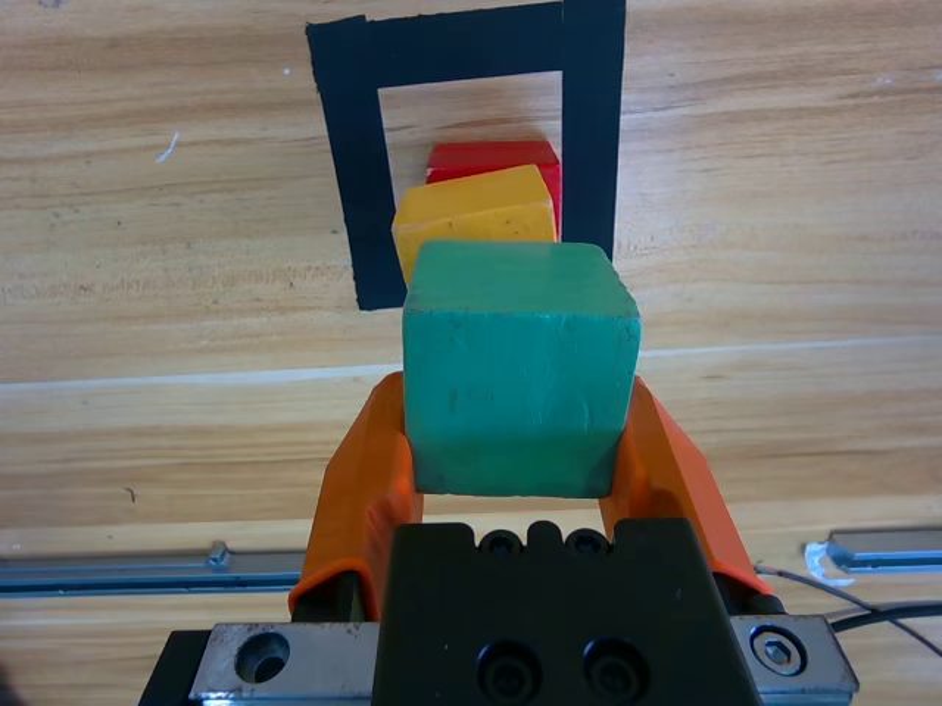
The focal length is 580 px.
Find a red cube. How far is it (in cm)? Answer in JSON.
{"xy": [498, 155], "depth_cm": 18.6}
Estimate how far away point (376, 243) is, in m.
0.22
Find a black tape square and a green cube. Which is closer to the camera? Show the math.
Black tape square: at (340, 161), depth ≈ 20.8 cm
Green cube: at (521, 369), depth ≈ 10.1 cm
Depths: 10.1 < 20.8
Closer: green cube
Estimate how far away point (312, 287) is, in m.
0.23
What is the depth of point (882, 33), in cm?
18.3
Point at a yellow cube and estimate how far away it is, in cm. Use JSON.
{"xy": [480, 221], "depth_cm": 13.8}
